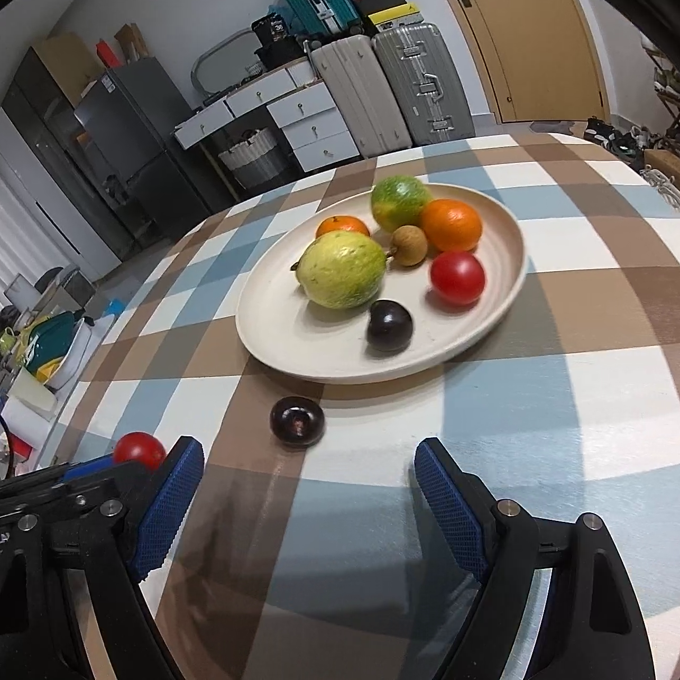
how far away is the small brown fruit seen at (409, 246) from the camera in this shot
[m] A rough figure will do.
0.20 m
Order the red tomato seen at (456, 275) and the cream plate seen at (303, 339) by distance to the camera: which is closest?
the red tomato
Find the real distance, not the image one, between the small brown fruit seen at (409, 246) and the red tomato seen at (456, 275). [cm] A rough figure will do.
5 cm
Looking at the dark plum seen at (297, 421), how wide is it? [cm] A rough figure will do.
3 cm
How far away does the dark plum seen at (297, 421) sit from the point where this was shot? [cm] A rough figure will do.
16 cm
